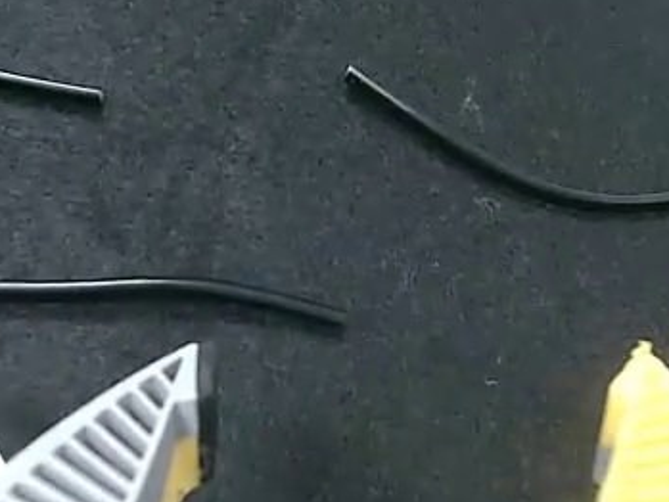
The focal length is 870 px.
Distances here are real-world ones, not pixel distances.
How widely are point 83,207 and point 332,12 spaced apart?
9.4cm

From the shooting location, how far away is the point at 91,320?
0.594ft

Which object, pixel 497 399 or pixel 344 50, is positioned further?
pixel 344 50

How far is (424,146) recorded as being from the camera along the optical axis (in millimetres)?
229

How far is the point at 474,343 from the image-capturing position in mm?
205

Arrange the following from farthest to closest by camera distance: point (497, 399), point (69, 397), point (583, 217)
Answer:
point (583, 217) > point (497, 399) > point (69, 397)

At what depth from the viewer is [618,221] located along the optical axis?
0.235 metres

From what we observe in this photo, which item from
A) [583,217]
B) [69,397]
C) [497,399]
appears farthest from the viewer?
[583,217]

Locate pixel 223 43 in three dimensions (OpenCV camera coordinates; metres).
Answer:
(-0.029, -0.055, 0.227)

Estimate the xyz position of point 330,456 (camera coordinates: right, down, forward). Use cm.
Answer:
(-0.1, 4.3, 18.3)

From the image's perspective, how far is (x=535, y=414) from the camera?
0.660 feet

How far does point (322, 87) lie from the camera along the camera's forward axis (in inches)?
9.02

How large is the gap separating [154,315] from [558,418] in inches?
3.68

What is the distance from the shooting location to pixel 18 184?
19.1 cm

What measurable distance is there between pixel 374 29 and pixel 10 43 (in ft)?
0.324

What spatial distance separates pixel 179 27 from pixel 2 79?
49 millimetres

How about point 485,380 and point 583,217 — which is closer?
point 485,380

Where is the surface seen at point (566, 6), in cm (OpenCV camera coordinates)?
(7.0, -7.4, 27.1)

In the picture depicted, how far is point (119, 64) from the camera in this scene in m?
0.214

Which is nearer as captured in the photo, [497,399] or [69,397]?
[69,397]

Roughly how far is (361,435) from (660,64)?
0.155 meters

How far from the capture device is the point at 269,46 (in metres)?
0.231
